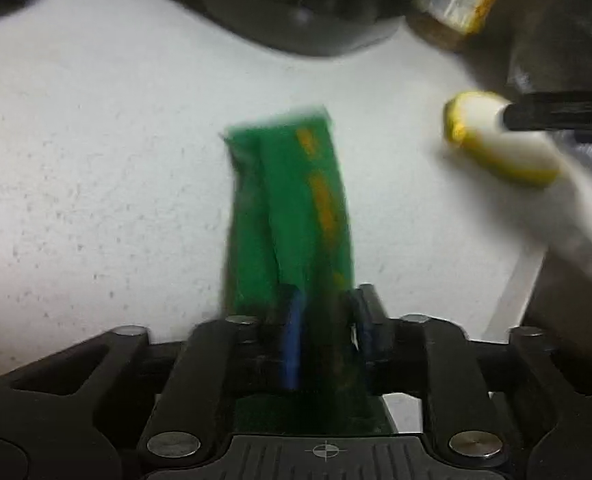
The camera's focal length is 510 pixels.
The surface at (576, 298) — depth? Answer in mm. Looks like 304 millimetres.
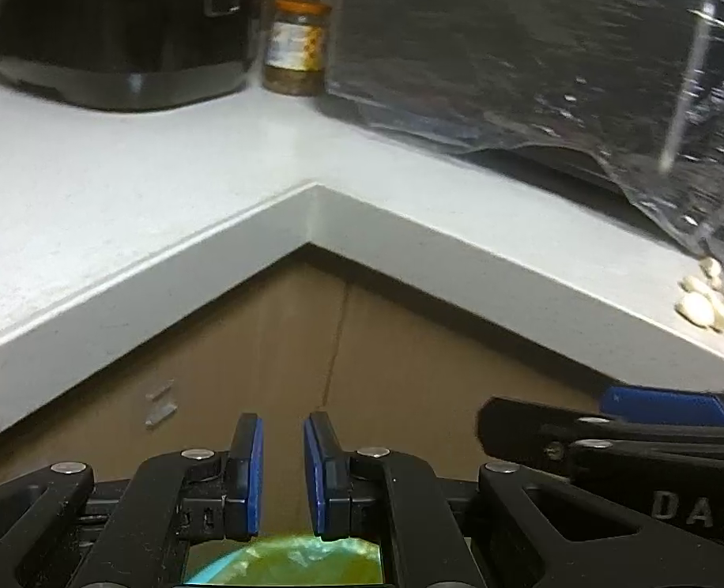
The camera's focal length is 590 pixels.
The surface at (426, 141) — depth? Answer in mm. Looks like 590 millimetres.
